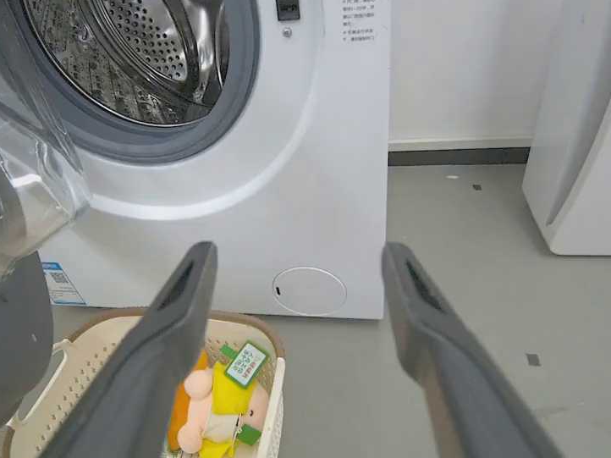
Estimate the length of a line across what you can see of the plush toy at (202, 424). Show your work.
Real size ≈ 10.7 cm
Edges: (180, 447), (241, 386)
Size in pixels = √((241 - 180)² + (447 - 386)²) = 86 px
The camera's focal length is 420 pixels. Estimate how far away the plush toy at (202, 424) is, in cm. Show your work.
Depth = focal length · real size / size in pixels = 420 · 10.7 / 86 = 52.3 cm
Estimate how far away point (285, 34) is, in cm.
42.3
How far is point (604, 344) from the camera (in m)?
0.61
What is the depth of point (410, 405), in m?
0.58
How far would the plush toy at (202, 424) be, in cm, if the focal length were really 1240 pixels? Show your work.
Depth = focal length · real size / size in pixels = 1240 · 10.7 / 86 = 154.3 cm
